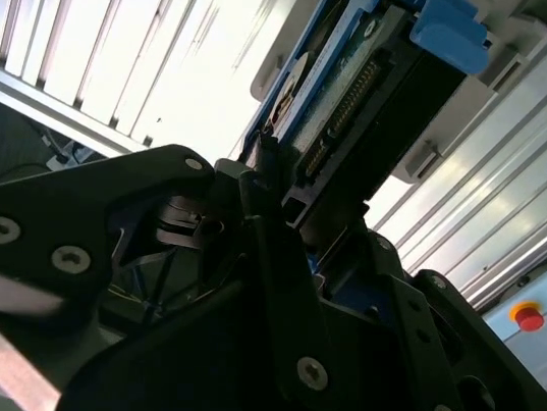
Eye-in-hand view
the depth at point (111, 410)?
5 centimeters
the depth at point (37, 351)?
6 centimeters
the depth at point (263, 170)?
13 centimeters
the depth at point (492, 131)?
42 centimeters
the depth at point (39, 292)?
6 centimeters
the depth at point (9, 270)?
6 centimeters
